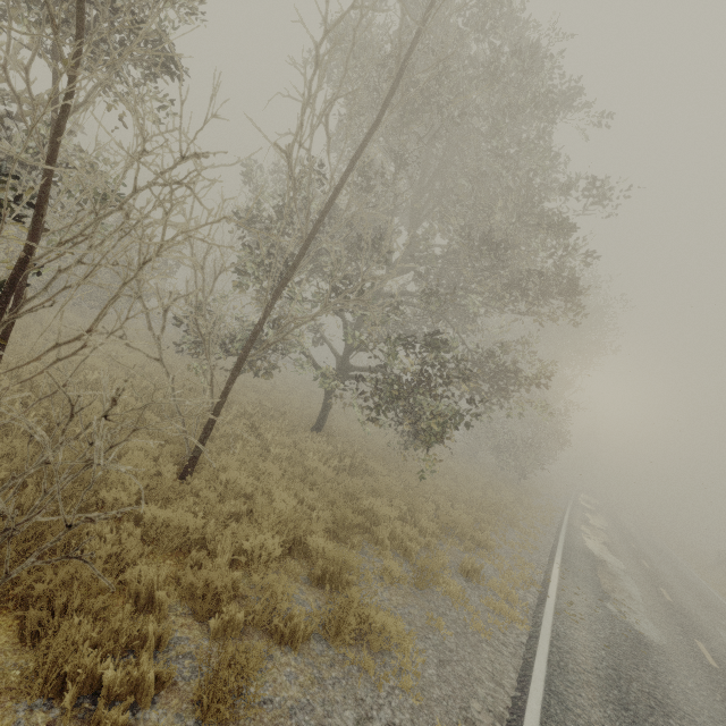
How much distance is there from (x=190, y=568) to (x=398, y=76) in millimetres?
9381

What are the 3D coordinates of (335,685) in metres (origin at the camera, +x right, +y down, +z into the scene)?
(-0.32, 3.66, 4.12)

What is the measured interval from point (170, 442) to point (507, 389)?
10.9 meters

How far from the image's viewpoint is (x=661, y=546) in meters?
28.5

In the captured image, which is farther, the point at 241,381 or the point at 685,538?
the point at 685,538

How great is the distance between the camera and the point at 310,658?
4.33 meters

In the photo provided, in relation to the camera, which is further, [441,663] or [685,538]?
[685,538]

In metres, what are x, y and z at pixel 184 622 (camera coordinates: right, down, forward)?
(-2.03, 2.95, 4.13)

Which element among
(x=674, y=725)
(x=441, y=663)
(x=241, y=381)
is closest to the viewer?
(x=441, y=663)

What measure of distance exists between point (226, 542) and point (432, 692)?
3382 millimetres

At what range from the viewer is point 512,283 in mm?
12109

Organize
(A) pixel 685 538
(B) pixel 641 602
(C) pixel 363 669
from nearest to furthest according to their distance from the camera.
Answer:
(C) pixel 363 669 < (B) pixel 641 602 < (A) pixel 685 538

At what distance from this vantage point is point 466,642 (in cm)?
596

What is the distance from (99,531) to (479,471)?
21.8m

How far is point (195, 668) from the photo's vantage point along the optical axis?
3.63 metres

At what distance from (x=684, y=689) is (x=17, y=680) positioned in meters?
10.6

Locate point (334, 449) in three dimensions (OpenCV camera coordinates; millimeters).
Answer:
(-1060, 3179, 13297)

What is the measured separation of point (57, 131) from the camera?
3.13 meters

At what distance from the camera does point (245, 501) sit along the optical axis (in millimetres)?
7641

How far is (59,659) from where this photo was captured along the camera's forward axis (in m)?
2.90

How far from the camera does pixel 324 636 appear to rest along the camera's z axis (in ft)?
15.6

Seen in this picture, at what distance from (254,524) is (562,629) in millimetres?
6700

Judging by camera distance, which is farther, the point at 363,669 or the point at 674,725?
the point at 674,725
